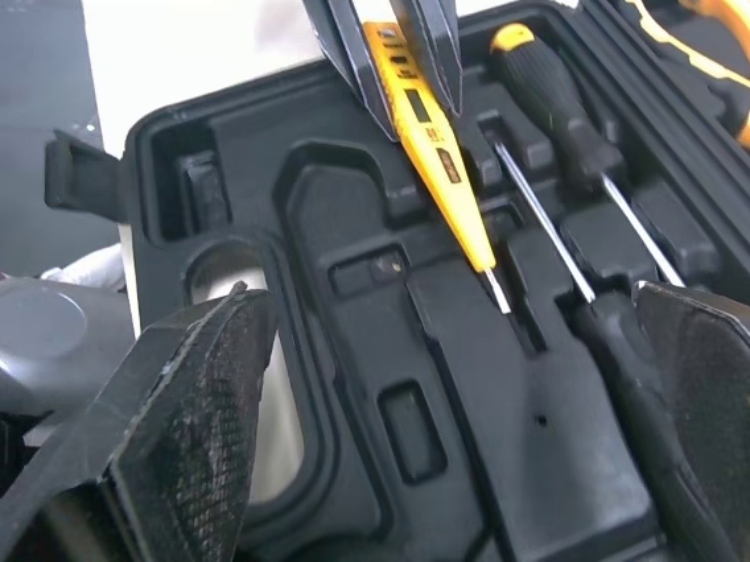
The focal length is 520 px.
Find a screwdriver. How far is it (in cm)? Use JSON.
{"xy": [535, 74], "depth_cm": 20.6}
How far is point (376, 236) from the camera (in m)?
0.193
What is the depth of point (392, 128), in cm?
19.2
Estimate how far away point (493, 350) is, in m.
0.158
